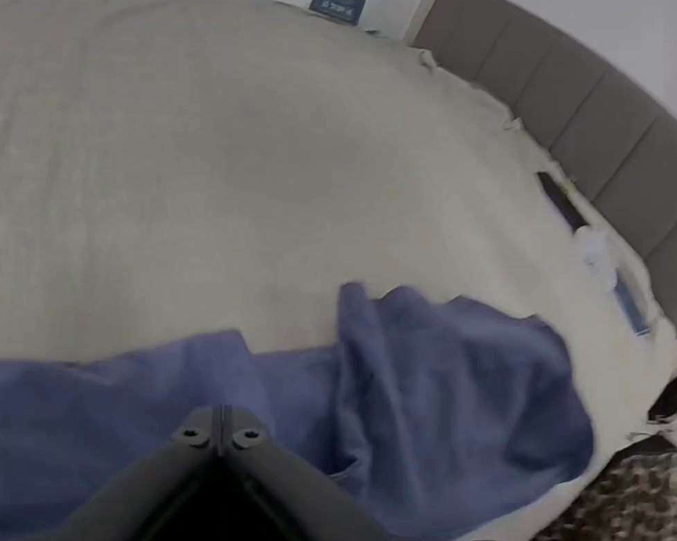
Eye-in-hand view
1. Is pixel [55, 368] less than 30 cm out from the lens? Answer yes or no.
Yes.
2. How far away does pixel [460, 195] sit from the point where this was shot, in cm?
48.6
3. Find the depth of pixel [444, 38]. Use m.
1.042
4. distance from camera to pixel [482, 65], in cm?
94.6
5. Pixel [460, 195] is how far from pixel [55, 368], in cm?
46.8
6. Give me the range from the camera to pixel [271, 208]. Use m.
0.292
